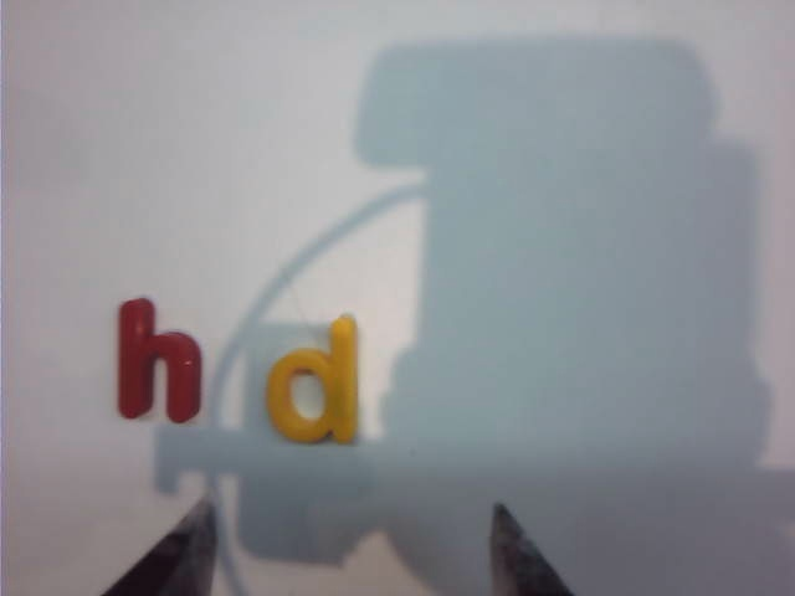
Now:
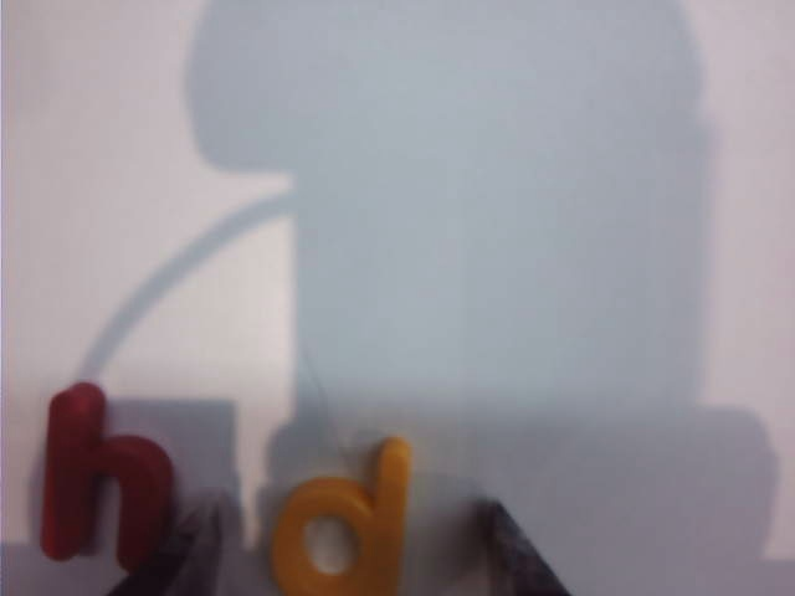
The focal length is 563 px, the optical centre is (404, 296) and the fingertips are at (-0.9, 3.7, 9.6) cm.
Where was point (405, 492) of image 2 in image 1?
[353, 351]
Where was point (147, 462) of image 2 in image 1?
[182, 344]
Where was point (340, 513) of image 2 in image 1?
[308, 365]
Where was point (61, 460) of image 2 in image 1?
[127, 348]
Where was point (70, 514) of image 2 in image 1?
[135, 381]
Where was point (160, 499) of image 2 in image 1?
[194, 372]
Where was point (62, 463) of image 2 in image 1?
[129, 348]
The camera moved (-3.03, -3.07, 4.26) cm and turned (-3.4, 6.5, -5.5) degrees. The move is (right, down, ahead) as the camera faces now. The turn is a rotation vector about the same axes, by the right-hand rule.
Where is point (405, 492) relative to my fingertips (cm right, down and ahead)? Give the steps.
In image 1: (353, 351)
Lens distortion: small
With the camera's turn undone = (353, 351) rotated by (3.4, -6.5, 5.5) degrees = (285, 310)
Shift in y = 310 - 492 = -182 px
Pixels from centre = 310 - 296 = 14 px
Depth = (focal length * move down - pixels from centre * move ahead) / shift = (563 * (-3.07) - 14 * 4.26) / (-182) = (-1728.41 - 59.64) / (-182) = -1788.05 / (-182) = 9.8 cm
Right of the camera = (x - centre x) * depth / focal length = (405 - 404) * 9.8 / 563 = 0.0 cm
Down from the camera = (y - centre y) * depth / focal length = (492 - 296) * 9.8 / 563 = 3.4 cm
Offset = (right, down, depth) - fingertips = (0.0, 3.4, 9.8) - (-0.9, 3.7, 9.6) = (0.9, -0.3, 0.2) cm
Would the fingertips close on that exact spot? yes
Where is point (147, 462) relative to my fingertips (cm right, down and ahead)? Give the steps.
In image 1: (182, 344)
Lens distortion: small
With the camera's turn undone = (182, 344) rotated by (3.4, -6.5, 5.5) degrees = (103, 286)
Shift in y = 286 - 462 = -176 px
Pixels from centre = 286 - 296 = -10 px
Depth = (focal length * move down - pixels from centre * move ahead) / shift = (563 * (-3.07) - (-10) * 4.26) / (-176) = (-1728.41 - (-42.6)) / (-176) = -1685.81 / (-176) = 9.6 cm
Right of the camera = (x - centre x) * depth / focal length = (147 - 404) * 9.6 / 563 = -4.4 cm
Down from the camera = (y - centre y) * depth / focal length = (462 - 296) * 9.6 / 563 = 2.8 cm
Offset = (right, down, depth) - fingertips = (-4.4, 2.8, 9.6) - (-0.9, 3.7, 9.6) = (-3.5, -0.9, 0.0) cm
Would the fingertips close on that exact spot? maybe
